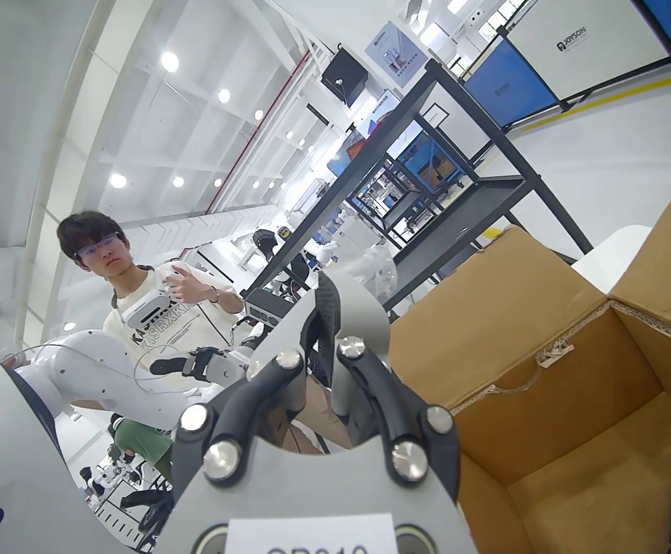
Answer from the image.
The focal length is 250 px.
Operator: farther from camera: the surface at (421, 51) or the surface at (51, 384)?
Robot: the surface at (421, 51)
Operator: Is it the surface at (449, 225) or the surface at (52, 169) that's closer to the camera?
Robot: the surface at (449, 225)
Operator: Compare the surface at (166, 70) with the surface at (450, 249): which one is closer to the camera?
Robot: the surface at (450, 249)
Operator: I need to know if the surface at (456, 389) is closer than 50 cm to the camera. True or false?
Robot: true
